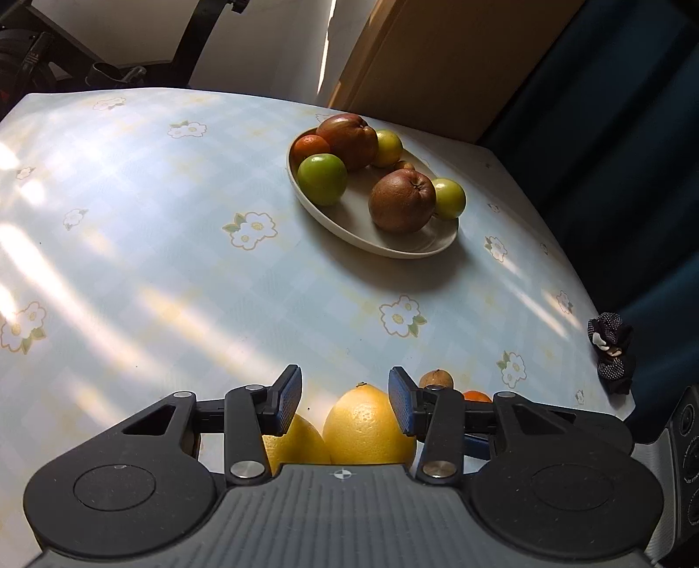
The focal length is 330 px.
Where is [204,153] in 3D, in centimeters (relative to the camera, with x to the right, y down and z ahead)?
(-14.2, -14.4, 28.6)

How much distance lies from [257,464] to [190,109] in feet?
1.319

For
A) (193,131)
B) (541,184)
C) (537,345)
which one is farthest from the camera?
(541,184)

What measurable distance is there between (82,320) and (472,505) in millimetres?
235

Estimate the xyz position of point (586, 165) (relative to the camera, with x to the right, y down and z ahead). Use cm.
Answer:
(46.4, -25.0, 46.4)

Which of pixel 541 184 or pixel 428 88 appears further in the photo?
pixel 541 184

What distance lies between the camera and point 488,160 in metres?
0.567

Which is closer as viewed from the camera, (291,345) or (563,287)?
(291,345)

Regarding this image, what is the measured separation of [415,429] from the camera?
0.098m

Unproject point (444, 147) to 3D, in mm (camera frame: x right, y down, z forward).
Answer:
(171, -254, 504)

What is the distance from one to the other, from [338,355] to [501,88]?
58.5cm

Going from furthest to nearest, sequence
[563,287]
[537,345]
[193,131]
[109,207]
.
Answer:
[563,287] > [537,345] > [193,131] > [109,207]

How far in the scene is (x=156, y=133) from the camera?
275 mm

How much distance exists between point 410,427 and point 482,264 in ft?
1.025

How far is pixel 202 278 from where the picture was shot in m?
0.221

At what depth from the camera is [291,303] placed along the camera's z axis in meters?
0.241

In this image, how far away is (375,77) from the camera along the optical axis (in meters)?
0.427

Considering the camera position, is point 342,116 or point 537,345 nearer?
point 342,116

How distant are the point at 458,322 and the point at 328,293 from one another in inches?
5.11

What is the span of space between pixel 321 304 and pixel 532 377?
0.241m

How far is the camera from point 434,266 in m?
0.325

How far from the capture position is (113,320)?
0.178 meters

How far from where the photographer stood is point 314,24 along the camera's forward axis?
58.7 centimetres
